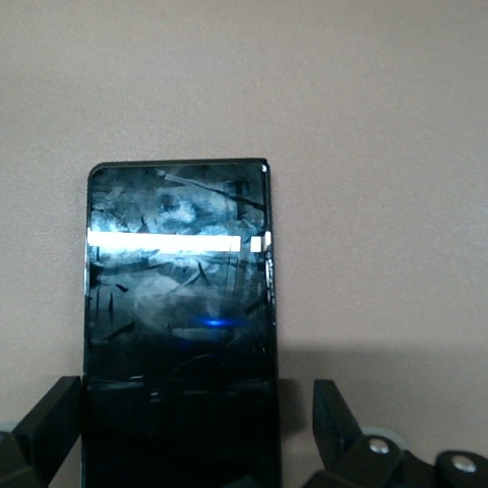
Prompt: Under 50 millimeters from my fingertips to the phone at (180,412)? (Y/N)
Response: Y

